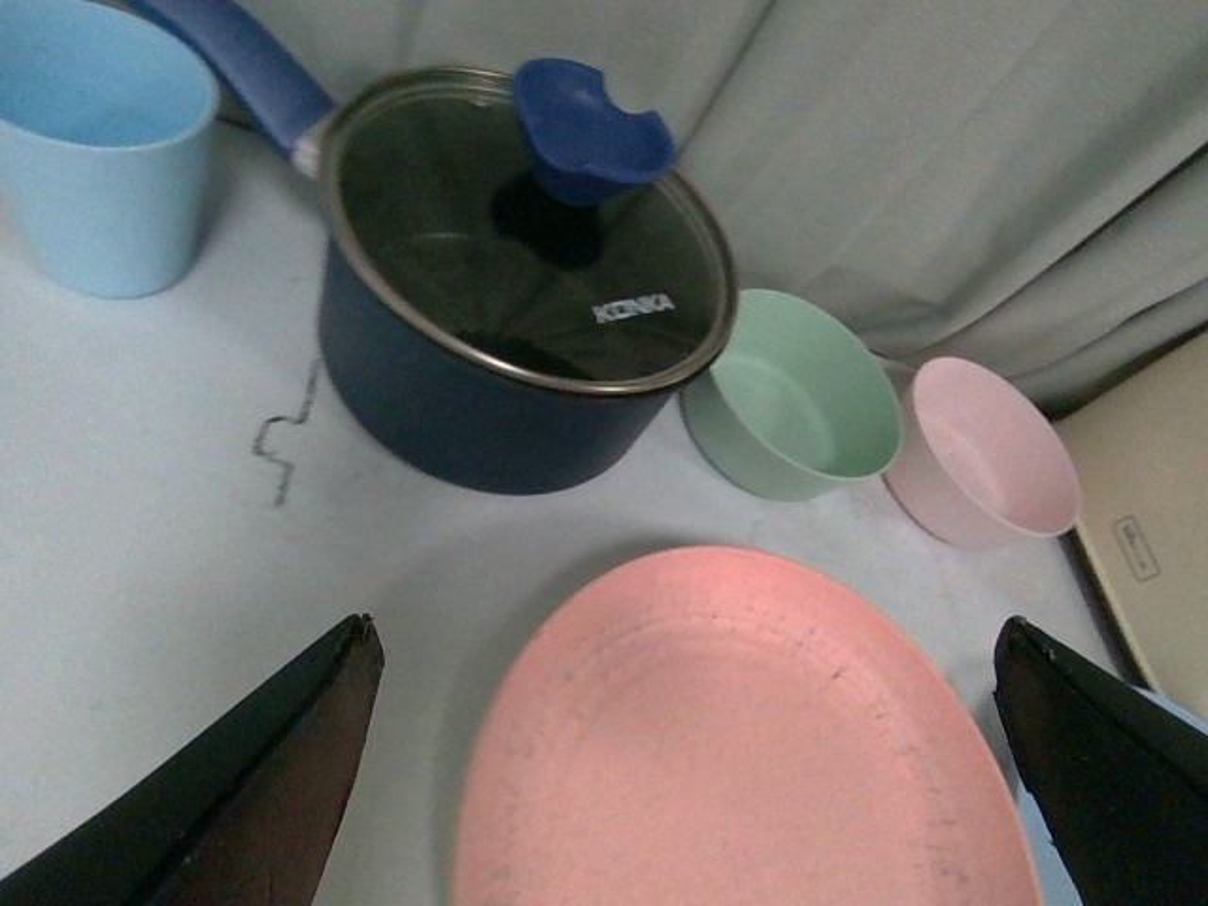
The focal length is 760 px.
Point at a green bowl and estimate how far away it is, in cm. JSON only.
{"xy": [795, 414], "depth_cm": 42.5}
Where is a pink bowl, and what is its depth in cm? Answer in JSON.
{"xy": [984, 476], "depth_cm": 47.0}
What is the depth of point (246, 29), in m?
0.28
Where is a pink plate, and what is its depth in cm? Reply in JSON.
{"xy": [714, 731], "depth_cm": 29.2}
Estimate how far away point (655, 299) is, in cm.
28.0
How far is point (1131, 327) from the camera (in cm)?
44.4
